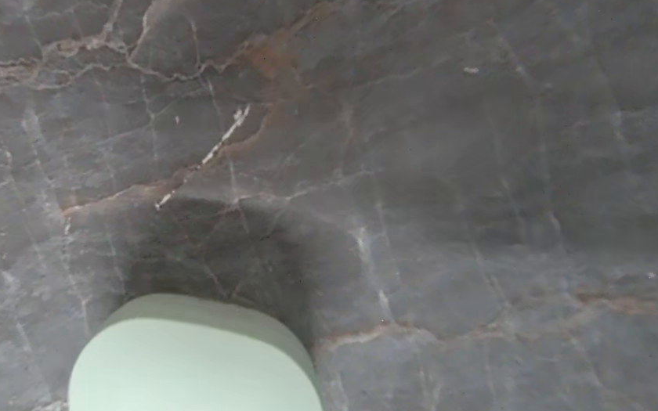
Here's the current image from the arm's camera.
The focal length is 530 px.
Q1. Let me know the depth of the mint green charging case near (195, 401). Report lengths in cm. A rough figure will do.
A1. The camera is 12 cm from the mint green charging case near (195, 401).

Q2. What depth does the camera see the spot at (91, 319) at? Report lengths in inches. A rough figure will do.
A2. Looks like 5 in.

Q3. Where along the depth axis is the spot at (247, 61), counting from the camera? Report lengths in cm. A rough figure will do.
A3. The depth is 13 cm.

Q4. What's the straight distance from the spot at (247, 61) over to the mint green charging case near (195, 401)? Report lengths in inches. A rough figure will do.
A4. My estimate is 3 in.

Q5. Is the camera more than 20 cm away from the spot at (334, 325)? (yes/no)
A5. No

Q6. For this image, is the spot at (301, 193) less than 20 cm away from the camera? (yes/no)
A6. Yes

